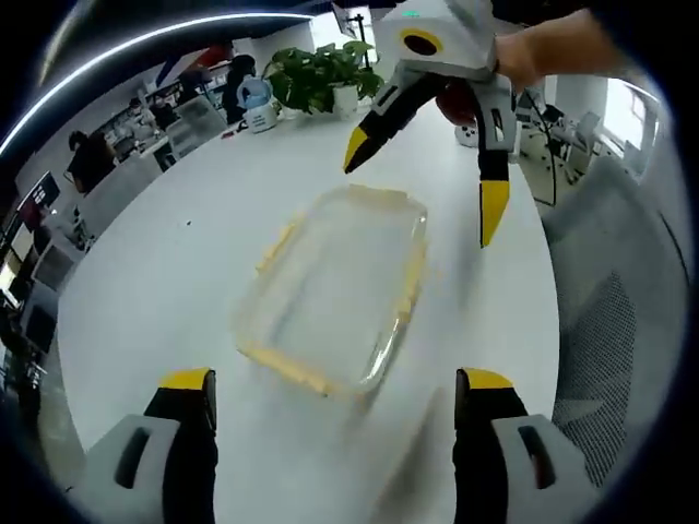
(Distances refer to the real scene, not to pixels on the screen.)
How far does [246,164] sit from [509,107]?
560 mm

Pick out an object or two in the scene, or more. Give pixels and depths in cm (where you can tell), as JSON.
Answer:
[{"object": "white counter", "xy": [164, 284], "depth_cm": 27.7}, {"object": "clear plastic food container", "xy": [334, 288]}, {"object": "potted plant", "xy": [323, 75], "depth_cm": 49.7}]

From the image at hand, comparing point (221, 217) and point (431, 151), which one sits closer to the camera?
point (221, 217)

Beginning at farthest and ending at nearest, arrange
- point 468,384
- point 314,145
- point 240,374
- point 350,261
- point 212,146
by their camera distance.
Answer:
point 212,146
point 314,145
point 350,261
point 240,374
point 468,384

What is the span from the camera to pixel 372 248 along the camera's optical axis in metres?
0.268

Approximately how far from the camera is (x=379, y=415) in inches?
6.07

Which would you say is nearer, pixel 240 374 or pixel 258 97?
pixel 240 374

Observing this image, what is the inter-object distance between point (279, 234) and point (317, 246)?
64 mm

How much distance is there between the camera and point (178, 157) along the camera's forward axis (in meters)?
1.868

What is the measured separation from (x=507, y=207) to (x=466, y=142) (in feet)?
0.809

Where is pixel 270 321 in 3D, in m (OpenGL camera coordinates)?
(-0.077, -0.058, -0.222)

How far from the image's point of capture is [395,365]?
18.0cm

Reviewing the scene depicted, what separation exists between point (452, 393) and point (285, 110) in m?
0.948

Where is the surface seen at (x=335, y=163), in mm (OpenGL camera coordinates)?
(-19, 197, -421)

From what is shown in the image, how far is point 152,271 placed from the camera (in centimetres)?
30.3

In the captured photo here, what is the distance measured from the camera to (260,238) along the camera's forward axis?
0.306 m

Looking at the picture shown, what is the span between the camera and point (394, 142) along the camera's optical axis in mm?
467

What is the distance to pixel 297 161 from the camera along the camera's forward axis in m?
0.456
